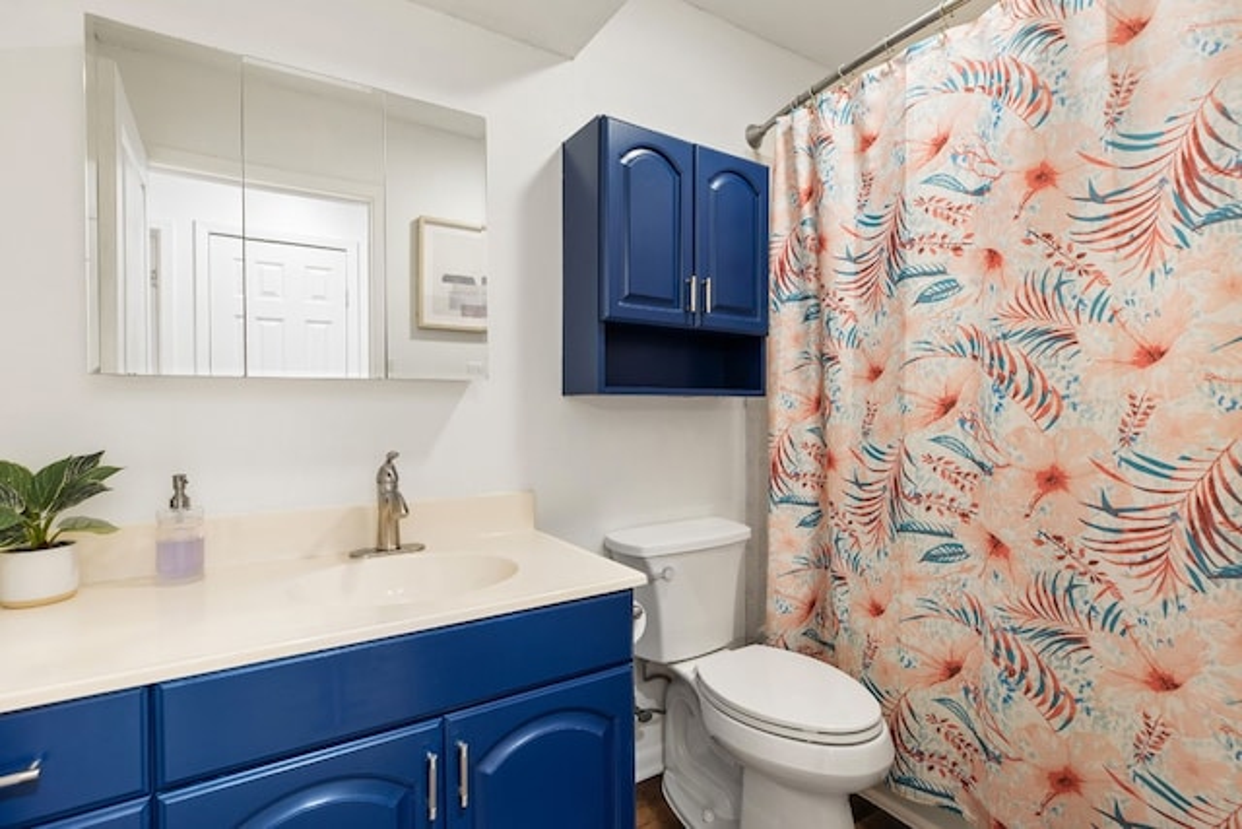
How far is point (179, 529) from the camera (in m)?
1.103
